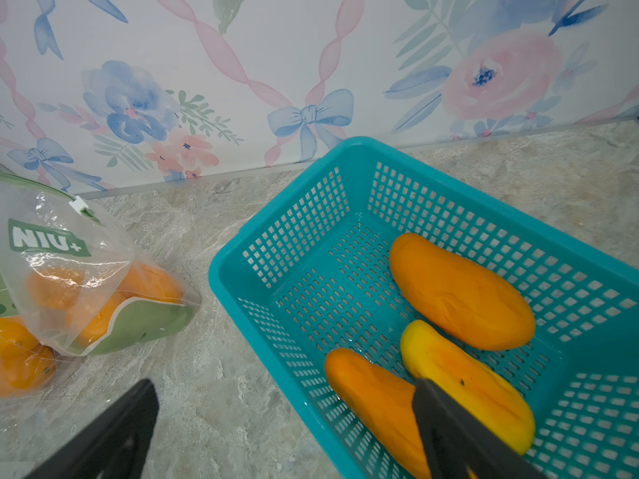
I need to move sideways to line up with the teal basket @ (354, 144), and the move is 8.4 cm to the right.
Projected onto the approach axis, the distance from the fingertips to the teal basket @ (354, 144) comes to 31.1 cm.
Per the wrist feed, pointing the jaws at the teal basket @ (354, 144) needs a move up.
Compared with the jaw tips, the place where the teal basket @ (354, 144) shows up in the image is higher.
